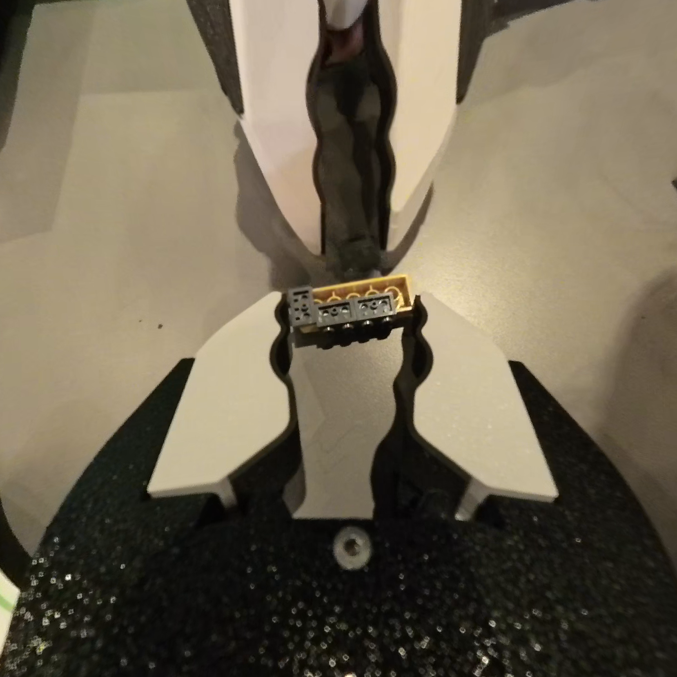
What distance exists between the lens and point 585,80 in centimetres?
15.9

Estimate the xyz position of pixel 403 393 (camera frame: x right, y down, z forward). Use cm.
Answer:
(2.7, 2.2, 13.8)

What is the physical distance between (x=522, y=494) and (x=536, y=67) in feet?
0.708

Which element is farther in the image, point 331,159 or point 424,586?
point 331,159

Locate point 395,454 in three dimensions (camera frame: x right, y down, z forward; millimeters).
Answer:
(23, 45, 133)

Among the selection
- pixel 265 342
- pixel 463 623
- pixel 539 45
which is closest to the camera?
pixel 463 623

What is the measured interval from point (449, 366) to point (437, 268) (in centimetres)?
7.2

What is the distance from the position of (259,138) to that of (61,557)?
11.7cm

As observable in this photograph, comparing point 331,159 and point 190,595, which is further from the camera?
point 331,159

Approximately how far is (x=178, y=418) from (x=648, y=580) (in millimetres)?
89

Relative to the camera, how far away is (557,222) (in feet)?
0.474

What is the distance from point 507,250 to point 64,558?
0.168 meters

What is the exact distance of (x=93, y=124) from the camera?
198 mm

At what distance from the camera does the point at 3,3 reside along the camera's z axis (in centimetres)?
24.0

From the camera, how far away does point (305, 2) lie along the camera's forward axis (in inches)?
3.63

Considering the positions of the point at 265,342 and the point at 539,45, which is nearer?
the point at 265,342

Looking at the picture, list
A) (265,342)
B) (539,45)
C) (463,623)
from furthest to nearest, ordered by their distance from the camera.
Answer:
(539,45)
(265,342)
(463,623)

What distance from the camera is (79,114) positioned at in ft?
0.660

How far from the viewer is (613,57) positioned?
160 millimetres

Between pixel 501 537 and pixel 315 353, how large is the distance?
0.339 feet

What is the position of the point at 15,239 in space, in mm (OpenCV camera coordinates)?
(-178, -56, 184)

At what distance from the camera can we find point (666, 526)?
115 millimetres

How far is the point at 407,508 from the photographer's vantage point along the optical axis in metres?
0.128
